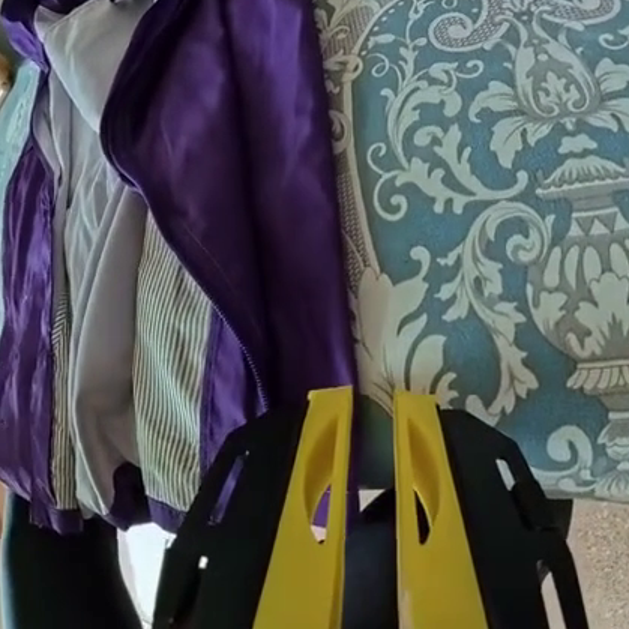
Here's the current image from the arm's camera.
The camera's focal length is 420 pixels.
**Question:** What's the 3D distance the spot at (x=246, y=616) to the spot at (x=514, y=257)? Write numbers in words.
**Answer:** Fifteen centimetres

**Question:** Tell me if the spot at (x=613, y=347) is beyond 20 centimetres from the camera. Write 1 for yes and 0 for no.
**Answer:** 0

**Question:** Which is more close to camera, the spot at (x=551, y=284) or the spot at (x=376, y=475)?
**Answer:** The spot at (x=551, y=284)

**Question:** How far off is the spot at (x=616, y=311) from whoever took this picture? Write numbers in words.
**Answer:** Thirteen centimetres

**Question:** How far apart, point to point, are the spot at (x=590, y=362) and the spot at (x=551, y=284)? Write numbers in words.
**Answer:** Three centimetres

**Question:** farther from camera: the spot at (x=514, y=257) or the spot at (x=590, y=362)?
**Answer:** The spot at (x=514, y=257)

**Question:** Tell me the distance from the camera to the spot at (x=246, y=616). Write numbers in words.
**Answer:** Six centimetres

